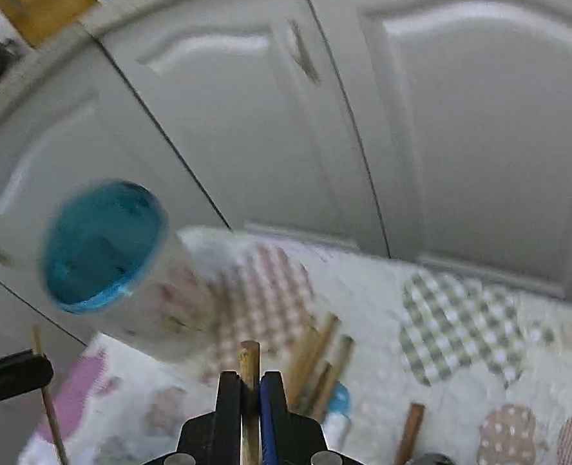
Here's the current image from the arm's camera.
> How far are pixel 314,291 and pixel 121,438 from each other? (in inches) Roughly is fine.
9 in
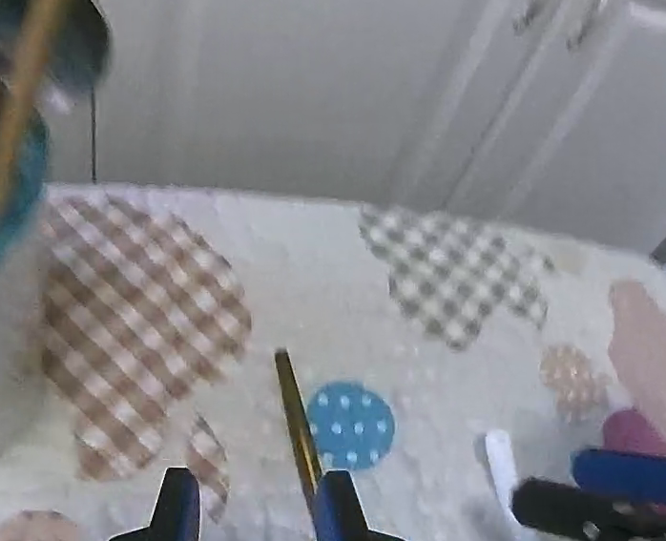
> How far are pixel 453,68 and pixel 28,355 from each other? (in inches) Roughly is fine.
21 in
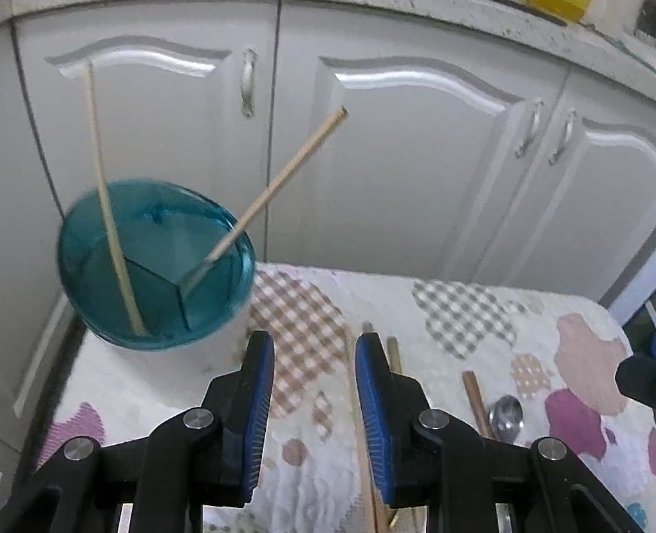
> How far are pixel 358,514 and pixel 287,510 from each other? (in inches) Roughly is fine.
2 in
